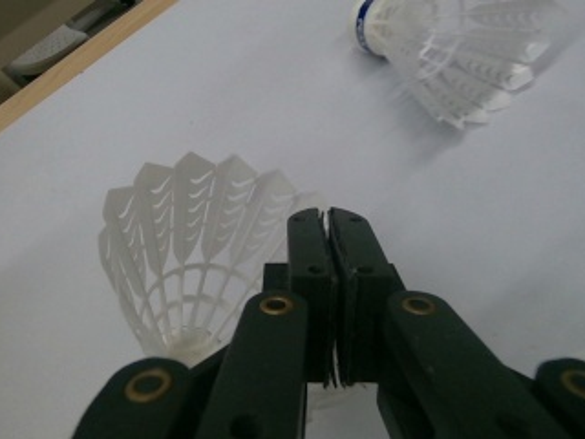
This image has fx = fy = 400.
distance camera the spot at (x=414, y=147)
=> 0.159 m, roughly.
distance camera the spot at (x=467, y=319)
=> 0.121 m, roughly.
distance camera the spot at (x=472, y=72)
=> 0.168 m, roughly.
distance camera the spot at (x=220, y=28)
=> 0.253 m, roughly.
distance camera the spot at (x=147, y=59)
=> 0.263 m, roughly.
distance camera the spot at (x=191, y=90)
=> 0.228 m, roughly.
